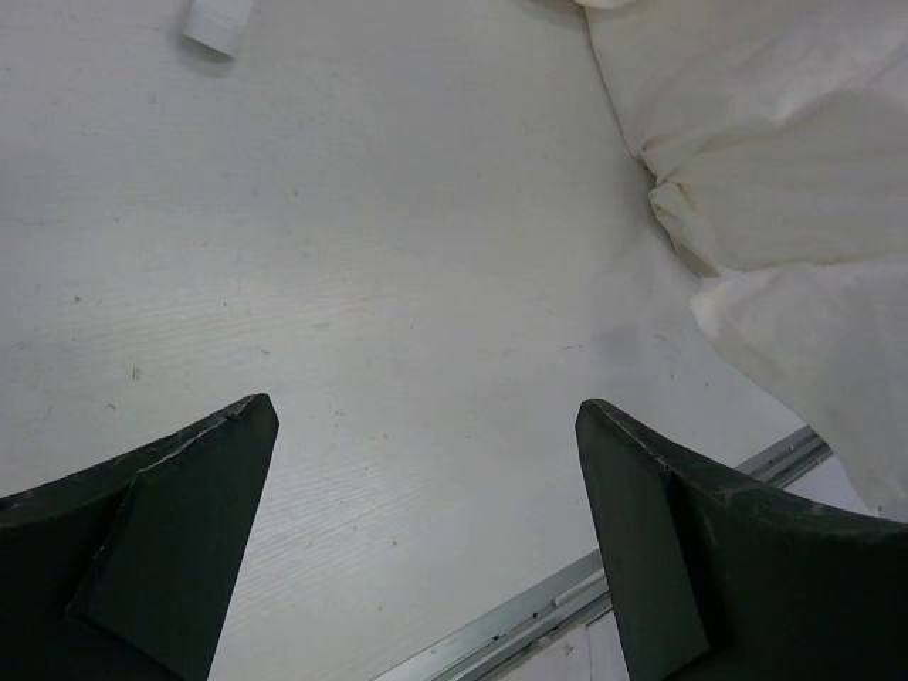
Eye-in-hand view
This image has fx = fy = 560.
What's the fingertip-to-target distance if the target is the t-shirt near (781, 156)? 15.6 in
